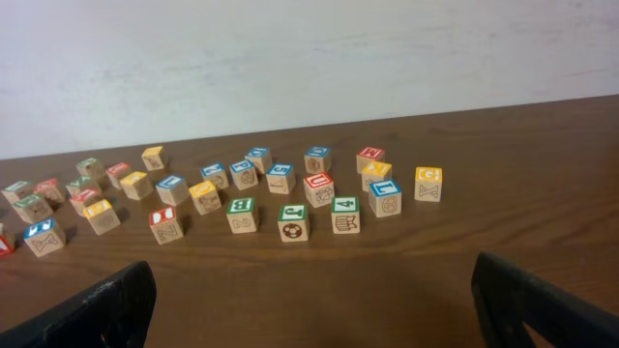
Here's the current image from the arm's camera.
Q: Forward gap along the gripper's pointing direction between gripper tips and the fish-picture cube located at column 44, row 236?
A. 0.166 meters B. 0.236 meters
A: B
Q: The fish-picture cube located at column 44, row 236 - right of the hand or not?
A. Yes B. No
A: B
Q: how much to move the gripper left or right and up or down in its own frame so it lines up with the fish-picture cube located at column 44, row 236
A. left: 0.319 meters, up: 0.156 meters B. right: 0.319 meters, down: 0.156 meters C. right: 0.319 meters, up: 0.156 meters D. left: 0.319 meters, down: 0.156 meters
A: D
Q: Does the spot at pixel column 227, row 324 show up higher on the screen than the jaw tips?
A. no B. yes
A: A
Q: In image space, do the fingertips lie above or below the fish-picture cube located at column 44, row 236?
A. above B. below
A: B
